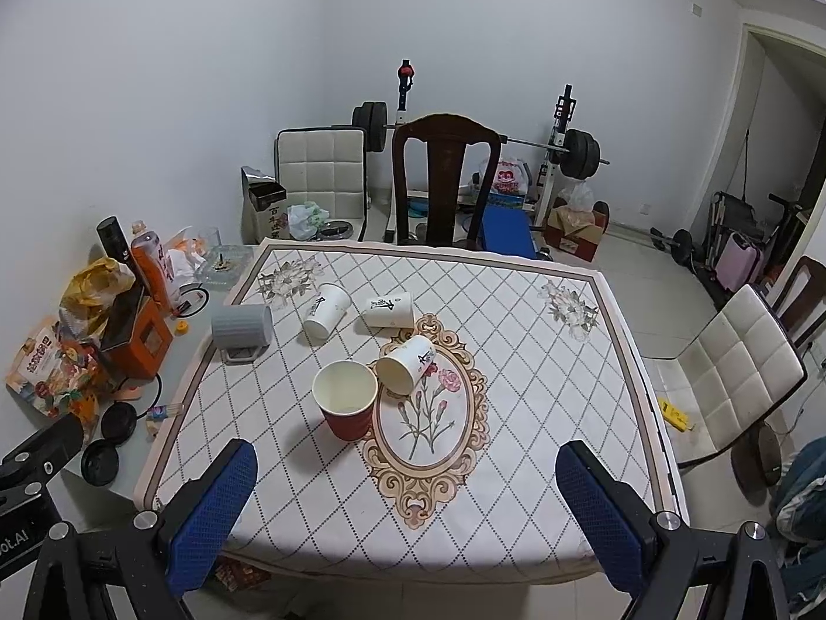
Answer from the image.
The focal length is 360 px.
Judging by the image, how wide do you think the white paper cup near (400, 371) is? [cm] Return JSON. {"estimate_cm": 6.2}
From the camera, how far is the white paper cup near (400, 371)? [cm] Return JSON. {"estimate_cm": 56.4}
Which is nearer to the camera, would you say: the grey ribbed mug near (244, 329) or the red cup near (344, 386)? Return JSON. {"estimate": "red cup"}
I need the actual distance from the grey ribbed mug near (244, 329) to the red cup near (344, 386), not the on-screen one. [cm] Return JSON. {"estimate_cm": 24.6}
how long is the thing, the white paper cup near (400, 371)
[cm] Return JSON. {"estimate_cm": 10.7}
